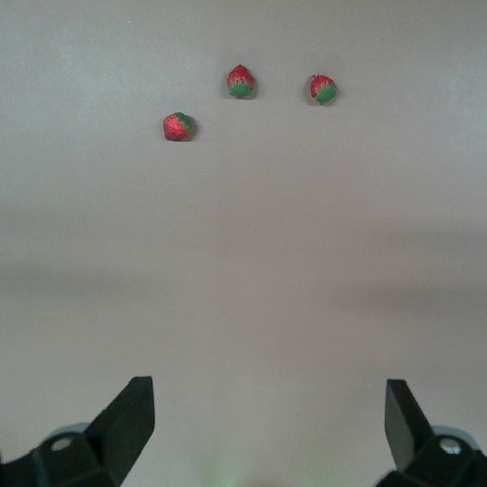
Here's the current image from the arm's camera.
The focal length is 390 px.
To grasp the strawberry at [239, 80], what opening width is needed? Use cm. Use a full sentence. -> Width-wise, the strawberry at [239, 80] comes in at 3.2 cm.
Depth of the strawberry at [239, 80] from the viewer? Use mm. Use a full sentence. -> The z-distance from the camera to the strawberry at [239, 80] is 469 mm.
